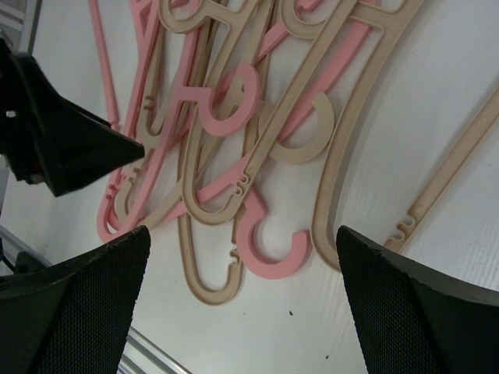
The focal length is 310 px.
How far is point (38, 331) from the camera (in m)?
0.07
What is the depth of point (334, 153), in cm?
28.1
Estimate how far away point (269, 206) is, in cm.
32.6
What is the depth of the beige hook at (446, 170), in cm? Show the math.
True size: about 1.4 cm
Edge pixels: (440, 165), (455, 176)
Apparent size = sqrt((455 - 440)^2 + (176 - 165)^2) = 19 px
Depth = focal length * true size / apparent size = 310 * 1.4 / 19 = 22.8 cm
